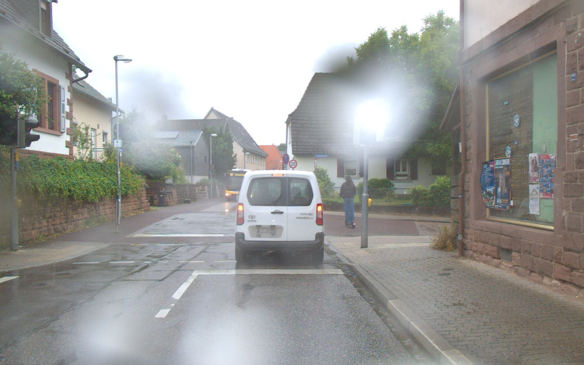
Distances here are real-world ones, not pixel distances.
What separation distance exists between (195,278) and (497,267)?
4.93 meters

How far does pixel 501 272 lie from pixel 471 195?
2.02 m

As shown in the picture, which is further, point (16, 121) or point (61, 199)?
point (61, 199)

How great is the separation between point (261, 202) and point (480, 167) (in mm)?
4092

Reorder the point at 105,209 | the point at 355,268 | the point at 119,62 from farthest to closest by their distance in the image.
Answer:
the point at 119,62 → the point at 105,209 → the point at 355,268

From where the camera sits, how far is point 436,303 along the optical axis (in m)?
6.19

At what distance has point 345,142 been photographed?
12.8m

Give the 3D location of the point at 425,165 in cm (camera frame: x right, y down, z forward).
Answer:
(948, -118, 3688)

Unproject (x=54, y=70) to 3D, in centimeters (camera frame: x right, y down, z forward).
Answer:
(-926, -416, 2043)

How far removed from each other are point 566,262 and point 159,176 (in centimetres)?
3439

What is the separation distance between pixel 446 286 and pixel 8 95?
920cm

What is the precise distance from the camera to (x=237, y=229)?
1006cm

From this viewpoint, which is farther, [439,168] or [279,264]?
[439,168]

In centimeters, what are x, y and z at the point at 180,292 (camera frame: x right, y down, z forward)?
(-159, 150, 744)

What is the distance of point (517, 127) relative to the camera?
841 centimetres

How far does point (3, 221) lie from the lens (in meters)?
12.3

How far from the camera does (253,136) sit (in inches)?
394

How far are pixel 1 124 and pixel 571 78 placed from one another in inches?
439

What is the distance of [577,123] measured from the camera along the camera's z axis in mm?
6408

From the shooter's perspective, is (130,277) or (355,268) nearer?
(130,277)

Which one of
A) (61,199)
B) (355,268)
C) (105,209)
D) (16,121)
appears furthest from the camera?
(105,209)

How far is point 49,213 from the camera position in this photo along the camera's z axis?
586 inches

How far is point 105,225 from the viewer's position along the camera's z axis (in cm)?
1816
